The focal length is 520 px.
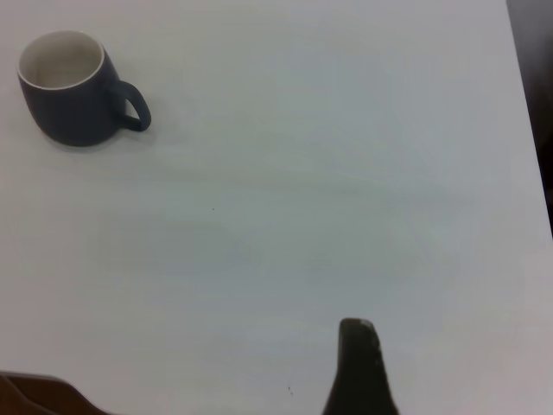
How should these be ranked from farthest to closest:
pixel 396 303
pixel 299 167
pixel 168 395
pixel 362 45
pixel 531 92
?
pixel 531 92 > pixel 362 45 > pixel 299 167 > pixel 396 303 > pixel 168 395

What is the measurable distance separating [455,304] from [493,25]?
1.236 feet

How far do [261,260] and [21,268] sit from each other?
222 millimetres

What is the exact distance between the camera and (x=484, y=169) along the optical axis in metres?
0.56

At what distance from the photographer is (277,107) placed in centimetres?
58.9

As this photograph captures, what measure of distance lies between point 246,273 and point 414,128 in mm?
250

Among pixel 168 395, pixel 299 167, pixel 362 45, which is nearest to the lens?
pixel 168 395

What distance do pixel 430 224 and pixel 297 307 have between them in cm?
16.0

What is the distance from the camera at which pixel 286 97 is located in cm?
59.6

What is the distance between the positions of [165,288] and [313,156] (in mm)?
207

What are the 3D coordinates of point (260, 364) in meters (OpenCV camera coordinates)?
(-0.010, 0.132, 0.456)

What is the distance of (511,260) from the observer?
50.9 cm

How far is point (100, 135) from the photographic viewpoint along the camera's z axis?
0.55 metres

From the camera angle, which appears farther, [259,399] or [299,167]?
[299,167]

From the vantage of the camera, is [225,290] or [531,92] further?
[531,92]

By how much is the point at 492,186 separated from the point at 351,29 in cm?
25.7

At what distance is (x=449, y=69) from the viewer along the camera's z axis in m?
0.62

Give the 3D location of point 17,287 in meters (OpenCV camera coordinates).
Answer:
(-0.231, 0.069, 0.483)

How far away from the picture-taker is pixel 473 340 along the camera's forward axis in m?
0.47

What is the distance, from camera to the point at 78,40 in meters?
0.52

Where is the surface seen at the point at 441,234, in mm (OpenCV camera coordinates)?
(168, 22, 521)

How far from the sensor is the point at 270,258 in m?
0.50
